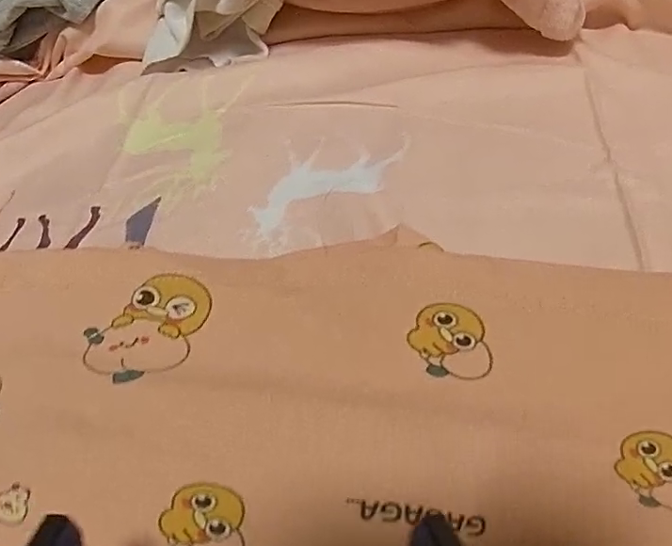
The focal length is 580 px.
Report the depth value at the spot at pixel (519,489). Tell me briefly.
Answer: 13.0 centimetres, roughly.
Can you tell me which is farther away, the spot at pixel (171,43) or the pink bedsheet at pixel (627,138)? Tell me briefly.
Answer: The more distant is the spot at pixel (171,43).
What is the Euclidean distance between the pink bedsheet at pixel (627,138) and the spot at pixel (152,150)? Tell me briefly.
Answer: Around 24.0 centimetres, point to point.
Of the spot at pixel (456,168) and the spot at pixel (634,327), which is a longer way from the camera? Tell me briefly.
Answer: Probably the spot at pixel (456,168).
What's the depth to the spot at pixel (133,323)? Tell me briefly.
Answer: It's roughly 19.2 centimetres from the lens.
